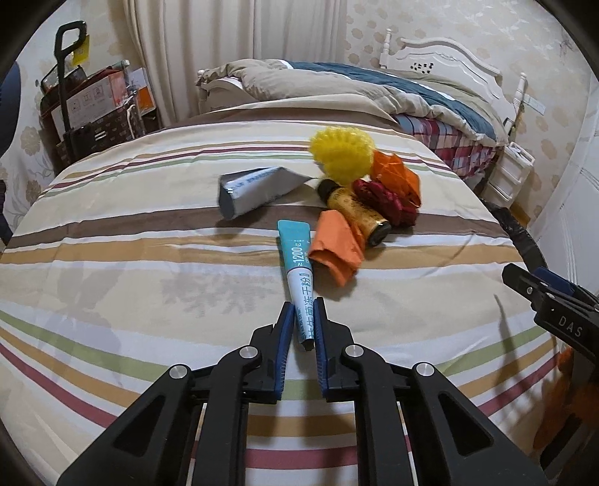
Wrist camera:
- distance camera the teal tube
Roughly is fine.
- 5 inches
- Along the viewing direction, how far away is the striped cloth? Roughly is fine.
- 6 inches
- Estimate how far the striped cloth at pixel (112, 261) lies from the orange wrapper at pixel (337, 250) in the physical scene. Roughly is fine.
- 7 inches
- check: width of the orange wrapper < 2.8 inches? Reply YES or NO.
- YES
